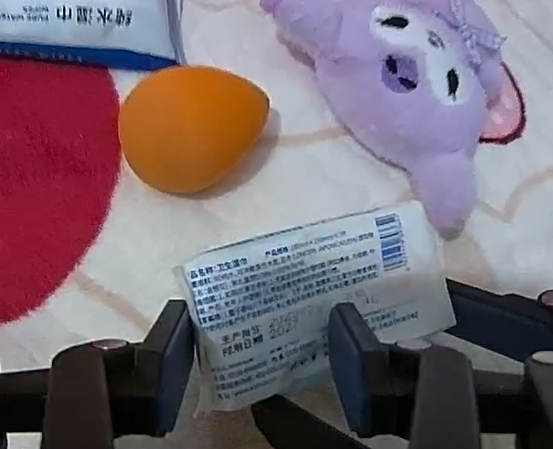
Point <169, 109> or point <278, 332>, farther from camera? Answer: point <169, 109>
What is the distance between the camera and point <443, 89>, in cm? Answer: 22.3
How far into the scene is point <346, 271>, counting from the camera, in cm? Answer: 16.6
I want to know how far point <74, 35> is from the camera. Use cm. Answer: 19.6
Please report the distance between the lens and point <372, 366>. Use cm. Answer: 10.8
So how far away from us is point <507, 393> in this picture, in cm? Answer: 9.2
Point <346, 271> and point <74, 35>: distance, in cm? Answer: 11.8
